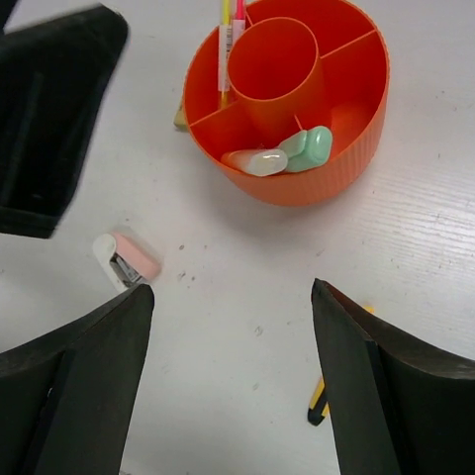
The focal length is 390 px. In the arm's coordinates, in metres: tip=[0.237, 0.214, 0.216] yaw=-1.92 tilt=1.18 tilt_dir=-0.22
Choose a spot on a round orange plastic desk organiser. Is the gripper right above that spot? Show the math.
Round orange plastic desk organiser: pixel (336, 53)
Where the gripper would land: (307, 325)
Gap right in the picture: about 0.045 m
Gap up in the picture: about 0.179 m
Picture right, in the arm's axes = (cos(yaw), sin(yaw)) = (cos(-1.92), sin(-1.92)) = (-0.342, -0.940)
Picture up, in the arm's axes = (-sin(yaw), cos(yaw)) = (0.940, -0.342)
Move = gap right * picture right + gap up * picture up = 0.045 * (-0.342, -0.940) + 0.179 * (0.940, -0.342) = (0.153, -0.104) m
New position = tip + move = (0.237, 0.214) + (0.153, -0.104) = (0.390, 0.110) m
Distance to move = sqrt(0.153^2 + (-0.104)^2) = 0.185 m
Lined up (within 0.02 m)? 0.185 >= 0.02, so no
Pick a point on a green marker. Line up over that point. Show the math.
Green marker: pixel (308, 147)
Where the gripper would land: (307, 325)
Gap right in the picture: about 0.024 m
Gap up in the picture: about 0.095 m
Picture right, in the arm's axes = (cos(yaw), sin(yaw)) = (cos(-1.92), sin(-1.92)) = (-0.342, -0.940)
Picture up, in the arm's axes = (-sin(yaw), cos(yaw)) = (0.940, -0.342)
Move = gap right * picture right + gap up * picture up = 0.024 * (-0.342, -0.940) + 0.095 * (0.940, -0.342) = (0.081, -0.055) m
New position = tip + move = (0.237, 0.214) + (0.081, -0.055) = (0.318, 0.159) m
Distance to move = sqrt(0.081^2 + (-0.055)^2) = 0.098 m
Lined up to begin with (within 0.02 m)? 0.098 >= 0.02, so no
